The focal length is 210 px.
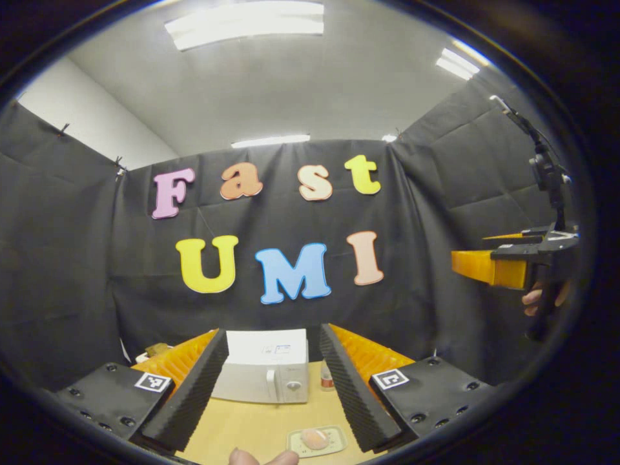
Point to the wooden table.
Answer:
(245, 426)

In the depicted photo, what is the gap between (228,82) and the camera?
1.67 m

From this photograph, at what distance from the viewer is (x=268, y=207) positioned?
114.1 cm

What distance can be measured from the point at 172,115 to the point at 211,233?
7.875 feet

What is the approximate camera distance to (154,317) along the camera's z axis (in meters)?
0.83

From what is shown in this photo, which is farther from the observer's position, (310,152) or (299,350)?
(310,152)

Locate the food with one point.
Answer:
(314, 439)

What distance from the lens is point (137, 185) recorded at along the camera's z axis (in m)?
1.03

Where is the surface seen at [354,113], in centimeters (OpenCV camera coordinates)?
(70.9, -186.7, 241.8)

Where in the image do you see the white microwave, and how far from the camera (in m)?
(263, 374), 0.489 m

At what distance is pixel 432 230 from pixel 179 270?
140.4 cm

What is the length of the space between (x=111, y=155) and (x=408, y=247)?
2.85 m

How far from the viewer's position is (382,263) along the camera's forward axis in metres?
1.15

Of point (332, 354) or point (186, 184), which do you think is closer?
point (332, 354)

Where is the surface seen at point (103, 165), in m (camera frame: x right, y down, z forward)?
(-1.399, -0.569, 0.813)

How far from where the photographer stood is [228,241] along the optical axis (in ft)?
3.43

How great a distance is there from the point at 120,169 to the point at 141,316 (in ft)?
4.17

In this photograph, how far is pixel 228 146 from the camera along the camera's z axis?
2.94 metres

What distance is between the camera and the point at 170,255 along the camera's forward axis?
3.141 ft

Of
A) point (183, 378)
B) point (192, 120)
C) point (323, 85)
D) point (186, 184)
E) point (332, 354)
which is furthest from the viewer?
point (192, 120)
